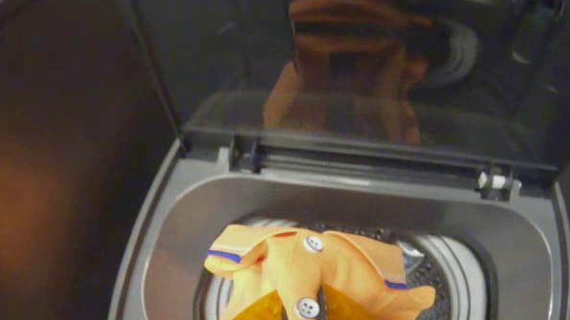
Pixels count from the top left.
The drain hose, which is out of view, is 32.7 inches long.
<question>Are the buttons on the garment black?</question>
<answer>No, they are white.</answer>
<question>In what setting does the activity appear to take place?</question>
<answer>At an open top-loading washing machine</answer>
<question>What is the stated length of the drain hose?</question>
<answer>The drain hose is stated to be 32.7 inches long.</answer>
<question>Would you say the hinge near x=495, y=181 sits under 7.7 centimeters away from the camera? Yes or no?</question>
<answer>No</answer>
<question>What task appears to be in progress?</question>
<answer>Loading or unloading laundry</answer>
